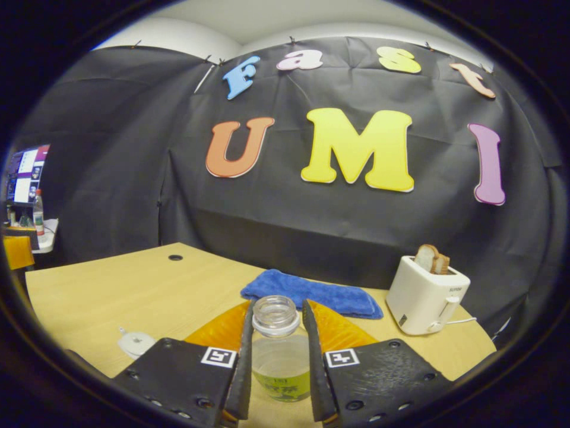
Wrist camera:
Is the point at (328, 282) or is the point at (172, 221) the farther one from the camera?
point at (172, 221)
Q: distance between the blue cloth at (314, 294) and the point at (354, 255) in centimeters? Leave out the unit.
18.7
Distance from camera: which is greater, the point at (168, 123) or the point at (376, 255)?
point at (168, 123)
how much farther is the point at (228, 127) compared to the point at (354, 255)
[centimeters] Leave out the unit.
23.4
